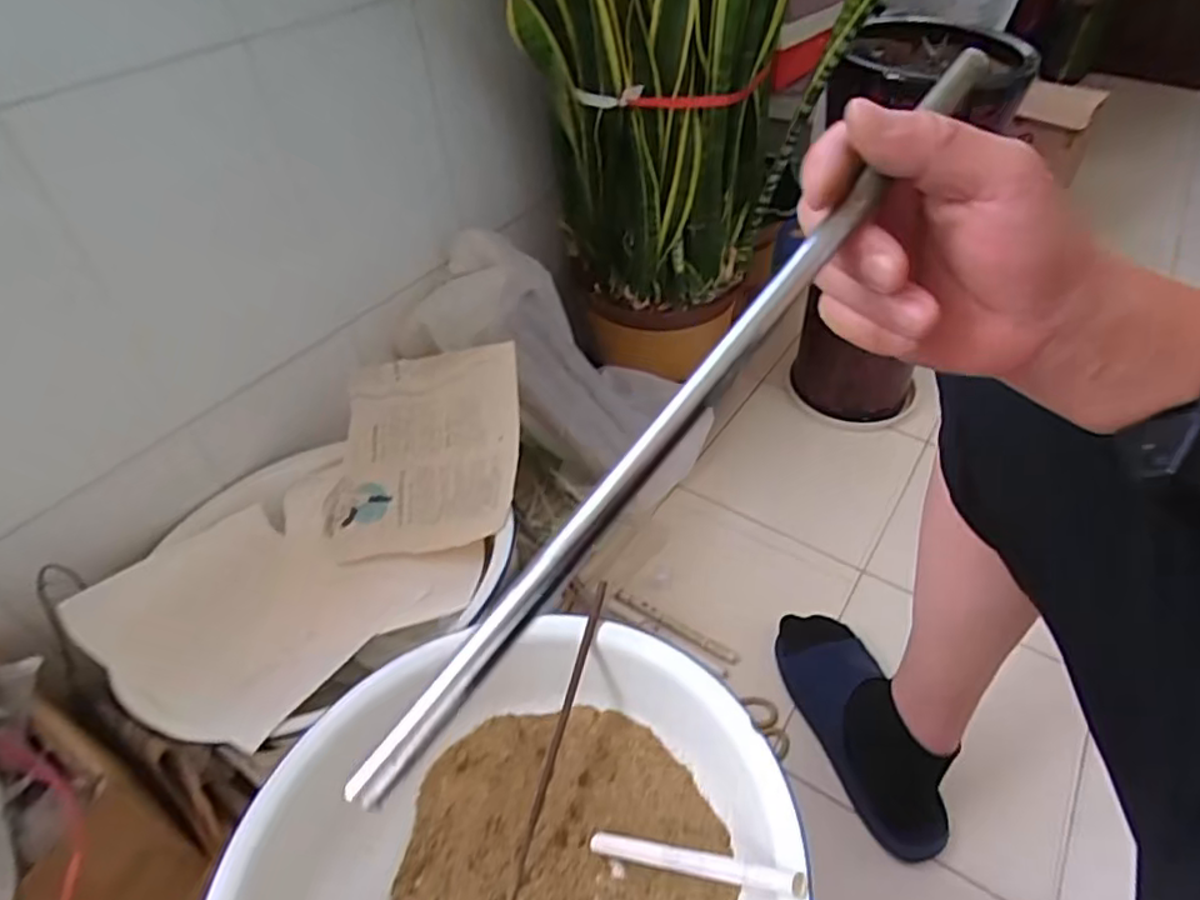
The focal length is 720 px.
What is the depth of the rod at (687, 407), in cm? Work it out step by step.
Opposite edges: (981, 53), (356, 804)
Real span ≈ 33.7 cm
Apparent span = √((981 - 356)² + (804 - 53)²) = 977 px
Distance = focal length × real span / apparent span = 720 × 33.7 / 977 = 24.8 cm
